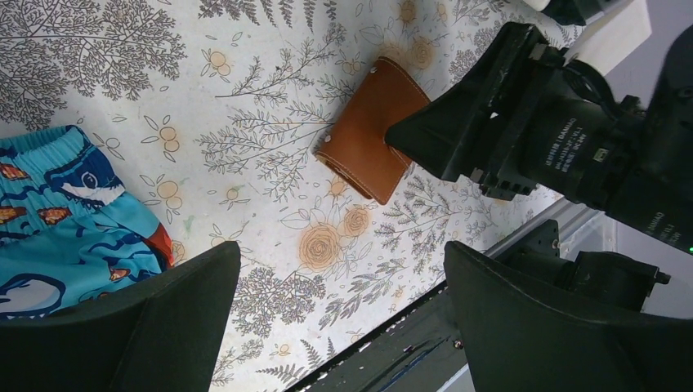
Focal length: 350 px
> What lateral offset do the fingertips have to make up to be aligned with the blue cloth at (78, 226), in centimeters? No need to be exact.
Around 15 cm to the left.
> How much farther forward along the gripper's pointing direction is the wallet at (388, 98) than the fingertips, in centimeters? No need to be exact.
That'd be 18 cm.
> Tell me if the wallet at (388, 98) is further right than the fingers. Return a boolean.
True
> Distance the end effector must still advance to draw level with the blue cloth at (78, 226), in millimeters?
Around 30 mm forward.
